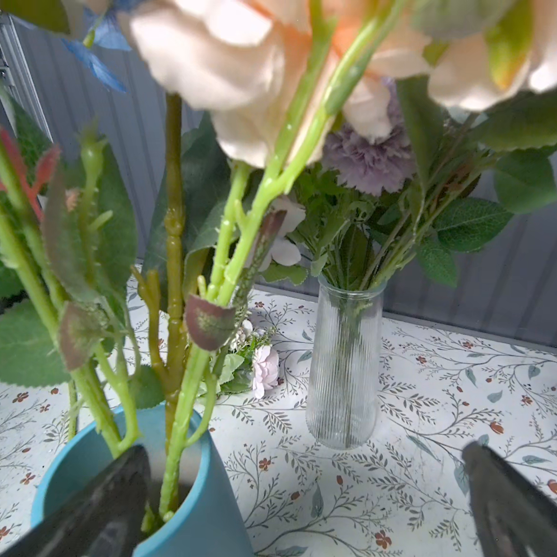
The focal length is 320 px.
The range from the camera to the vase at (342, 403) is 14 inches.
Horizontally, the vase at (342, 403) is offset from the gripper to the right.
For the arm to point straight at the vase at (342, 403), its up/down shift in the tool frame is 7 inches down.
